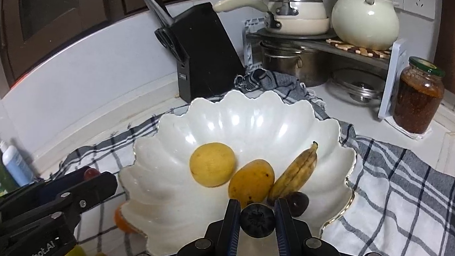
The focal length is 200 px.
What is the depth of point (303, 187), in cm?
24.6
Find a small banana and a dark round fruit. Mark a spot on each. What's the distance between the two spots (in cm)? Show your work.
Small banana: at (302, 167), depth: about 24.1 cm
Dark round fruit: at (256, 218), depth: about 11.3 cm
Difference in the image plane: about 5.8 cm
Depth difference = 24.1 - 11.3 = 12.8 cm
Total distance = sqrt(difference in the image plane^2 + depth difference^2) = sqrt(5.8^2 + 12.8^2) = 14.1 cm
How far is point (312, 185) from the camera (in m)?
0.245
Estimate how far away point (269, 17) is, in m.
0.424
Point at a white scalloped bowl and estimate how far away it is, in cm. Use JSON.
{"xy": [168, 206], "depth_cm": 24.0}
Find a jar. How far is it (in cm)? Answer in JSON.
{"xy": [421, 88], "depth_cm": 27.2}
